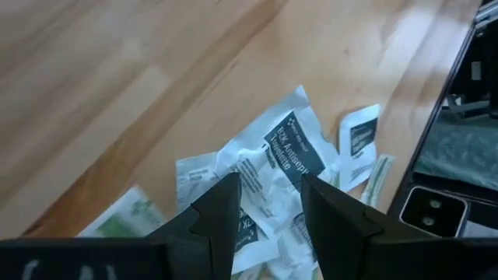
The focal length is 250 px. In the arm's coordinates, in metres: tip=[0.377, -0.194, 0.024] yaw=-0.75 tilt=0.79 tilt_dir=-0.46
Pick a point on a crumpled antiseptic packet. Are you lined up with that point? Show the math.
Crumpled antiseptic packet: pixel (292, 148)
Spot straight below the gripper: (258, 181)
Gap right in the image ≈ 0.024 m
Gap up in the image ≈ 0.013 m
Image right, in the arm's axes = (cos(yaw), sin(yaw)) = (cos(-0.75), sin(-0.75)) = (0.732, -0.682)
Image up, in the arm's axes = (-sin(yaw), cos(yaw)) = (0.682, 0.732)
Move = gap right × image right + gap up × image up = 0.024 × (0.732, -0.682) + 0.013 × (0.682, 0.732) = (0.026, -0.007) m
Goal = tip + move = (0.377, -0.194) + (0.026, -0.007) = (0.403, -0.201) m
Length of the move = √(0.026² + (-0.007)²) = 0.027 m
Lined up (within 0.02 m)? 0.027 ≥ 0.02, so no
